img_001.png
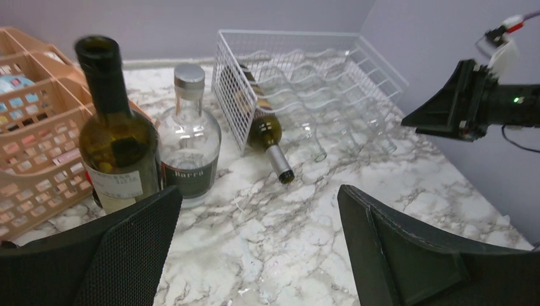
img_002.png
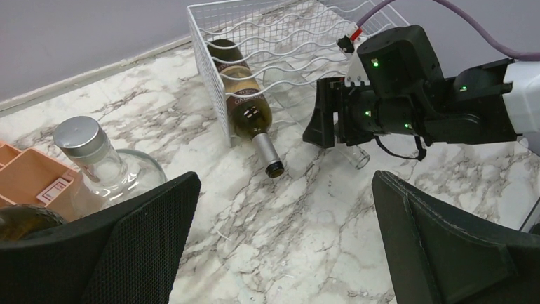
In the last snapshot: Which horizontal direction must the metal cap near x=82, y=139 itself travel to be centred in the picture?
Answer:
right
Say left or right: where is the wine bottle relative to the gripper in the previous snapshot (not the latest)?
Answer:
left
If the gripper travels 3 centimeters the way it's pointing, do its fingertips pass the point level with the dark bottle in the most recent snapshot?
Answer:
yes
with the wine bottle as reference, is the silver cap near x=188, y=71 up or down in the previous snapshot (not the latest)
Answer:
up
